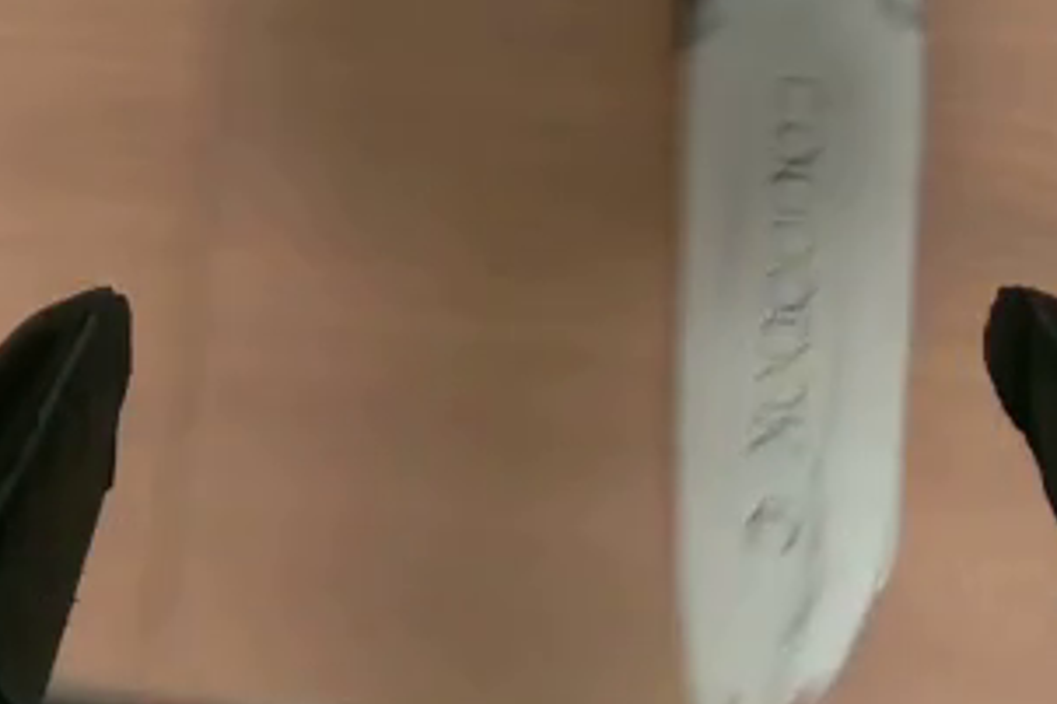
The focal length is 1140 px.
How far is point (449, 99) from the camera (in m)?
0.231
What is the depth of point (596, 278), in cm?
22.4
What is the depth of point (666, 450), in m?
0.220
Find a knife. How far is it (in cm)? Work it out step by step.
Position in the image: (803, 348)
Opposite edges: (685, 234), (920, 237)
Span in pixels = √((920 − 685)² + (237 − 234)²) = 235 px
Actual span ≈ 4.7 cm
Depth = focal length × actual span / span in pixels = 1140 × 4.7 / 235 = 22.8 cm
